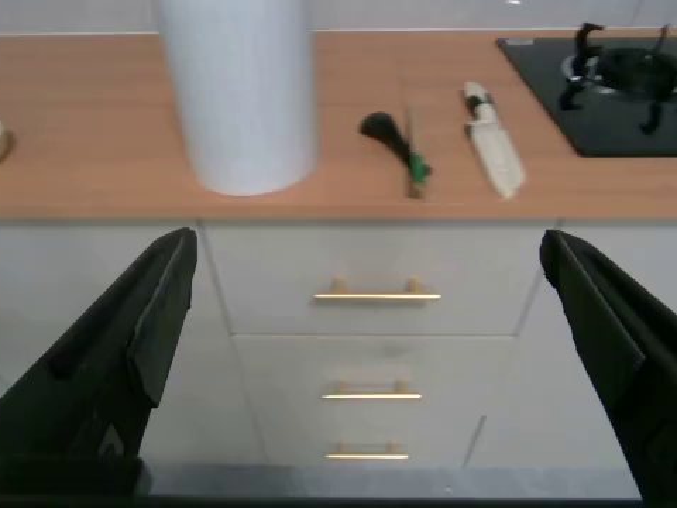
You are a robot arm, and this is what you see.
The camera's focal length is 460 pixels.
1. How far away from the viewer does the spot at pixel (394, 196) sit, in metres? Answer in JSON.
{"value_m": 0.457}
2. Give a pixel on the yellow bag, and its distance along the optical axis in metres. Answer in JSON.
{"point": null, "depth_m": null}
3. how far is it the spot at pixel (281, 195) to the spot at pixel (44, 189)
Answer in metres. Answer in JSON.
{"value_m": 0.250}
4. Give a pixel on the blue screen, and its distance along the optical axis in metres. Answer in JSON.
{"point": null, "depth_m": null}
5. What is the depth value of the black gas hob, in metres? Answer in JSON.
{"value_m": 0.622}
